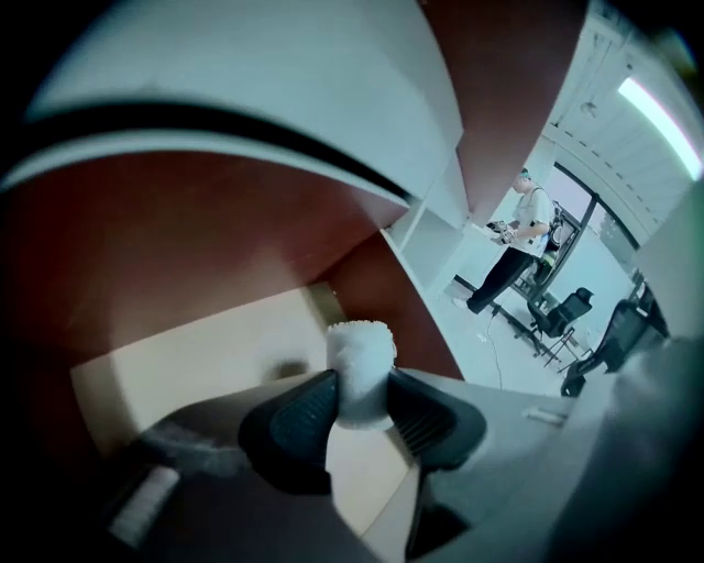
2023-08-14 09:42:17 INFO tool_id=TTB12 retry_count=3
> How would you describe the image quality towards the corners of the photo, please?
Dark, with strong fisheye distortion
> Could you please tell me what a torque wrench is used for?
Tightening fasteners to a set torque
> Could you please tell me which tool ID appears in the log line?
The tool ID in the log line is TTB12.
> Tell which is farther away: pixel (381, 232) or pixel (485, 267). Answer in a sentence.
Of pixel (381, 232) and pixel (485, 267), the one sitting further away is pixel (485, 267).
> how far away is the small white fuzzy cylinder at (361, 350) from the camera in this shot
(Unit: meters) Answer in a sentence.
From the viewpoint of this photo, the small white fuzzy cylinder at (361, 350) is 0.101 meters away.
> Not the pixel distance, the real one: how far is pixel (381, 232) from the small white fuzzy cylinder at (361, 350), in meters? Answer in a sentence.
The straight-line distance between pixel (381, 232) and the small white fuzzy cylinder at (361, 350) is 0.108 meters.
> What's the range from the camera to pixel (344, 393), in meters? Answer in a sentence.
The distance between the lens and pixel (344, 393) is 0.098 meters.
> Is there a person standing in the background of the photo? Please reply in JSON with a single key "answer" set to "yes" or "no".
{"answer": "yes"}
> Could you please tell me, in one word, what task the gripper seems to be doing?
Grasping
